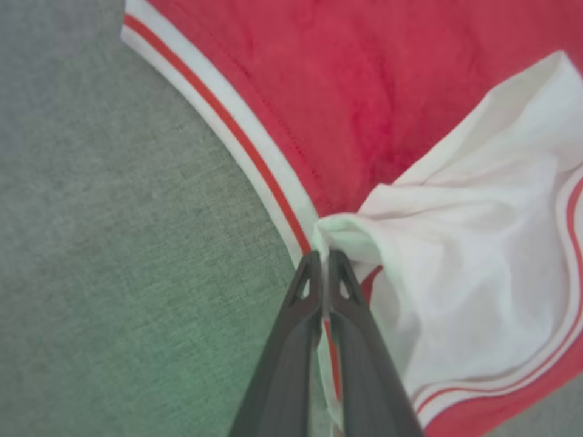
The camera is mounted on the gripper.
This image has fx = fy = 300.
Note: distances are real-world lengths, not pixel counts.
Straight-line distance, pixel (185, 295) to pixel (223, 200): 42 millimetres.
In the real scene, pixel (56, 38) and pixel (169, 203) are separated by 93 millimetres, point to point.
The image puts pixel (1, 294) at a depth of 130 millimetres.
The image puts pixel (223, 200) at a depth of 130 millimetres.
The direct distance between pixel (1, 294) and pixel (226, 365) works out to 96 millimetres.
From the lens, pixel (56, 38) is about 139 millimetres away.
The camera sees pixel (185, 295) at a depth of 128 millimetres.
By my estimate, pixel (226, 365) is 127 millimetres from the camera.
